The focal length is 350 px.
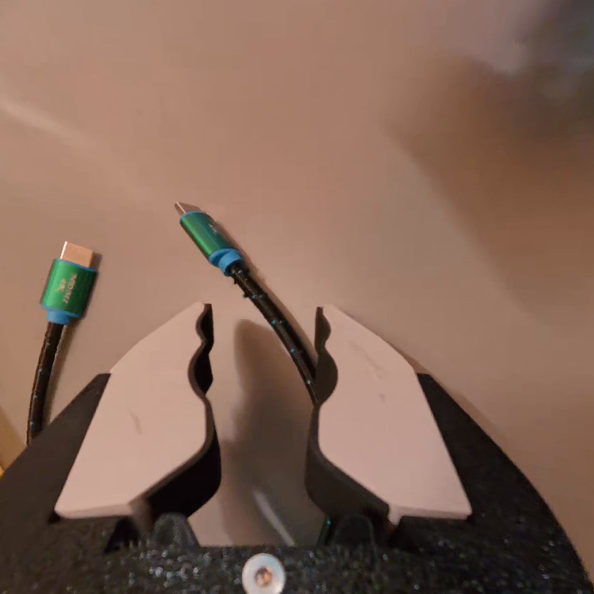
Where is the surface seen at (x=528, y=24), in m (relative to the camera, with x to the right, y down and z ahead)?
(0.090, -0.105, 0.162)

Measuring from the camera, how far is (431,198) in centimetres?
15.5

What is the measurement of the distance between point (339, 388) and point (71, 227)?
0.184 m

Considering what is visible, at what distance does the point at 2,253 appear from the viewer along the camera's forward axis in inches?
7.84

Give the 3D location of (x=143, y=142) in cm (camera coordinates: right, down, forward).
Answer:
(-8.4, -8.1, 19.3)

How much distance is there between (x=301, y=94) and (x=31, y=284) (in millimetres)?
177

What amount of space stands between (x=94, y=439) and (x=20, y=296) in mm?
174

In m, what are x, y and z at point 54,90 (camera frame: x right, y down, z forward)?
(-0.148, -0.122, 0.215)

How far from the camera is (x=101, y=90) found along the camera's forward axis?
206 mm

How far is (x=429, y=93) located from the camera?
0.165 m

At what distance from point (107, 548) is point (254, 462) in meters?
0.102

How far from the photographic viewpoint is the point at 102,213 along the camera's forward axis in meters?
0.189

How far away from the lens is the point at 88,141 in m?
0.201

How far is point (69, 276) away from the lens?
17.2 centimetres

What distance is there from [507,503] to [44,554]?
78mm

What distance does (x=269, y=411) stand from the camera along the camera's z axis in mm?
149

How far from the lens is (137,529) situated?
56mm
